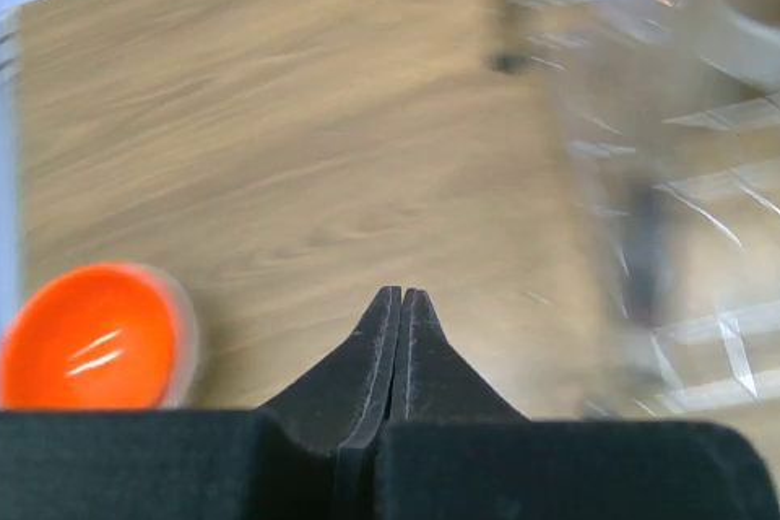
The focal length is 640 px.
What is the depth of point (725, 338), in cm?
39.7
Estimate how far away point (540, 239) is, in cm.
43.6
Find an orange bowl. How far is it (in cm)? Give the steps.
Location: (93, 343)
Opposite edges: (5, 336), (186, 336)
Size in the image = 186 - 5 = 181 px
True size: about 11.0 cm
Depth = focal length * true size / size in the image = 640 * 11.0 / 181 = 38.9 cm
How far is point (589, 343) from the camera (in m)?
0.407
